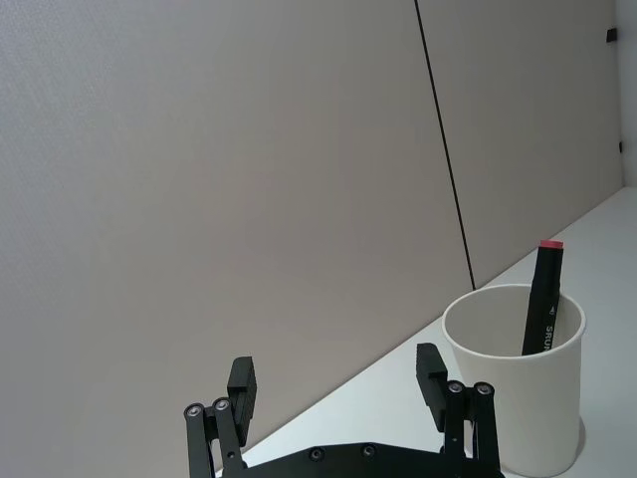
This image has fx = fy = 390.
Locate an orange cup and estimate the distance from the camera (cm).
I can't spot any orange cup.

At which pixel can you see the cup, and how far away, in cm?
(x=513, y=399), 25 centimeters

